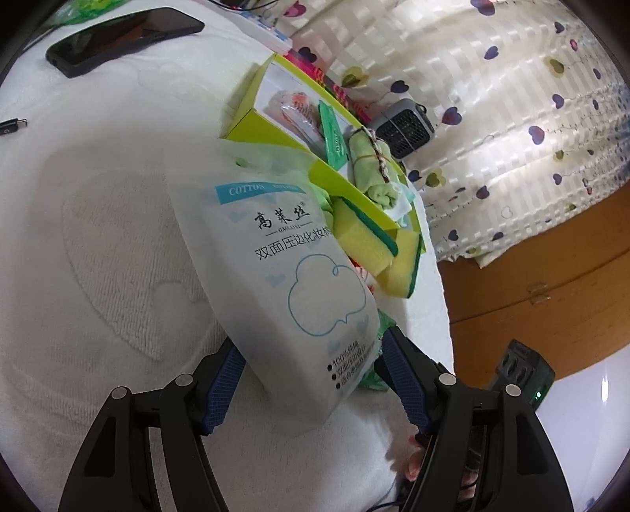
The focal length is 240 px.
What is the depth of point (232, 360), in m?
0.09
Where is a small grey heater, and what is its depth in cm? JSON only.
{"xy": [403, 125], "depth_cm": 41.6}
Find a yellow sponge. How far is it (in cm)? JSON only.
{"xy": [357, 233], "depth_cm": 16.1}
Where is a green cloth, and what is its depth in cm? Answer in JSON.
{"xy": [368, 180], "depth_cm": 24.2}
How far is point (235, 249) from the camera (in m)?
0.10
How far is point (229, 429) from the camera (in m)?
0.10
